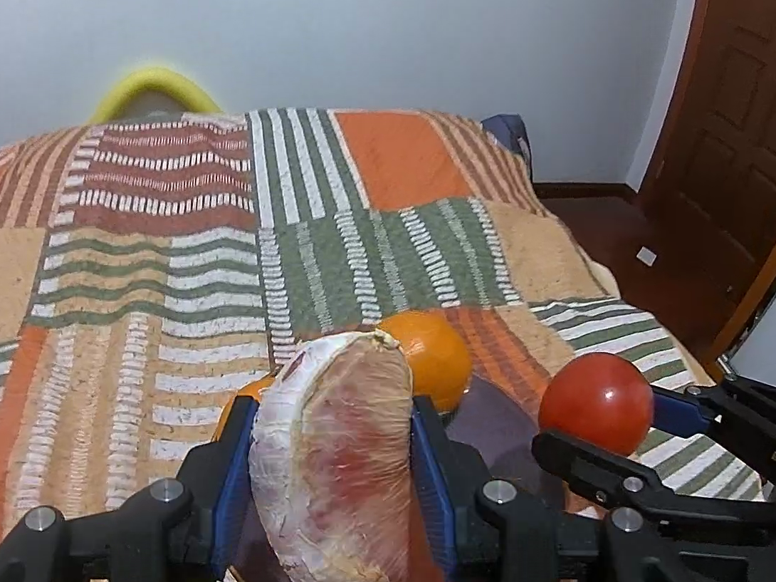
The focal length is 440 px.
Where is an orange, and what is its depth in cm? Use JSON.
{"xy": [435, 350], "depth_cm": 22.8}
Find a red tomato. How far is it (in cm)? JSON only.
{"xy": [601, 402], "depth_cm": 13.5}
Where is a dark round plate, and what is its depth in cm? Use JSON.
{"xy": [486, 421], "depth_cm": 24.8}
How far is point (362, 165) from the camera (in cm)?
43.9
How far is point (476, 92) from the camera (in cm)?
131.4
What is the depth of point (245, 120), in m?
0.51
